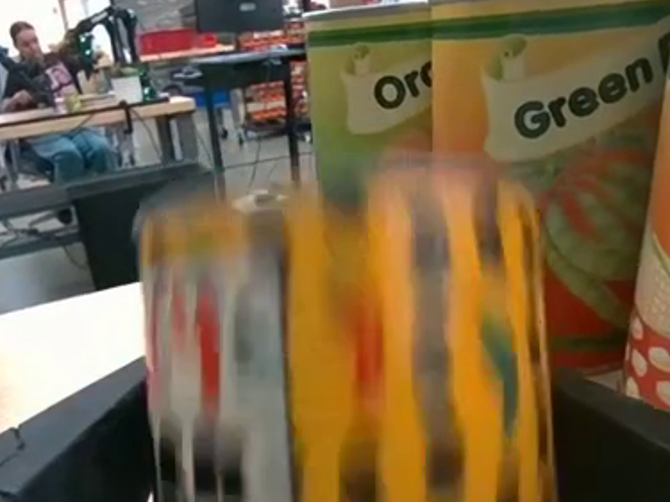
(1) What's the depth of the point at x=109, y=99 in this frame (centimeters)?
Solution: 256.6 cm
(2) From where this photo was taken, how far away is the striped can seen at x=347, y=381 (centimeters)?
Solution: 6.4 cm
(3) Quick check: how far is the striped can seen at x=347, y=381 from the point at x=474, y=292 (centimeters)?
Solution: 1.9 cm
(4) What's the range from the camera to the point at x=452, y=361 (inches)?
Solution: 2.7 in
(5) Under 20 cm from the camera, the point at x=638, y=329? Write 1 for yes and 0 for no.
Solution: 1
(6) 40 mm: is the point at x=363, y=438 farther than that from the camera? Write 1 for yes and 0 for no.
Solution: 1
